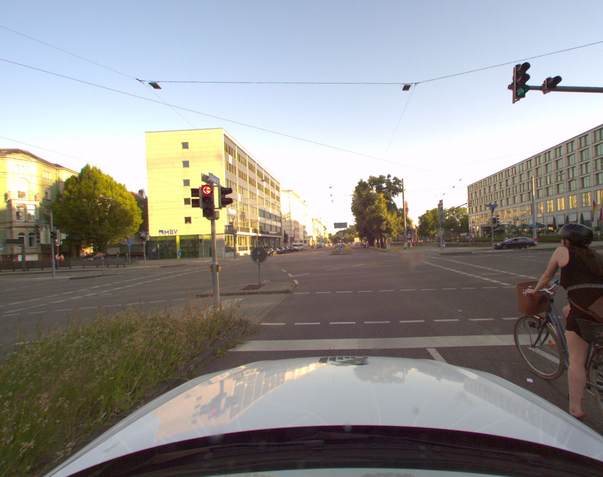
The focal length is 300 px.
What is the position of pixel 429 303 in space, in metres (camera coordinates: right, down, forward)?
(3.26, 1.63, 7.23)

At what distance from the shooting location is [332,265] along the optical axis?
835 inches

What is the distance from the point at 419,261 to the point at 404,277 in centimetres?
806

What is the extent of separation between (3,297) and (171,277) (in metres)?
6.64

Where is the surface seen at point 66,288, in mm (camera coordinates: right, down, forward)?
(-11744, 2536, 16988)

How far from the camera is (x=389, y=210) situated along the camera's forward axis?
193ft

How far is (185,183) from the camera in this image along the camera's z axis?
193 ft

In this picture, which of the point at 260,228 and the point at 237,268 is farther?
the point at 260,228

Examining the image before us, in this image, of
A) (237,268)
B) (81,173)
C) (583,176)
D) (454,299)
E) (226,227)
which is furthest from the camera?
(583,176)

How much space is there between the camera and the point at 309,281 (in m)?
13.0

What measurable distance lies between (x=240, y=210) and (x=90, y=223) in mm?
23997

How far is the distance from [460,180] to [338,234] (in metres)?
26.4

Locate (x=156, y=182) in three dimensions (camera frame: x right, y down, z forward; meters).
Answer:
(-25.24, -9.76, 57.57)

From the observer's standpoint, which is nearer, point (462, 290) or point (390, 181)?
point (462, 290)

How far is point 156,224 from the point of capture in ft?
189

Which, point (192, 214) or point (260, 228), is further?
point (260, 228)

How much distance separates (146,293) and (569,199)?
8556cm

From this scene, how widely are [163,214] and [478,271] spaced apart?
54936mm

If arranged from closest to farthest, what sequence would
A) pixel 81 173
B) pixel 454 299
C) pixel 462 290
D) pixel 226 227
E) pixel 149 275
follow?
pixel 454 299
pixel 462 290
pixel 149 275
pixel 226 227
pixel 81 173

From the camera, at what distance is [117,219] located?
52362 mm

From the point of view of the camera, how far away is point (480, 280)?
10.9 metres

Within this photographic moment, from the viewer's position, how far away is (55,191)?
57.0 metres

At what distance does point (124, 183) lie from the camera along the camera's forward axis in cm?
5671
